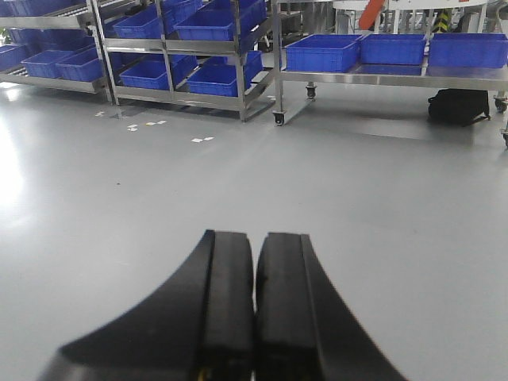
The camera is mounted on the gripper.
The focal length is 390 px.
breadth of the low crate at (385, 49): 0.20 m
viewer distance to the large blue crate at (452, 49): 2.45 m
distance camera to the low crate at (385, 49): 2.61 m
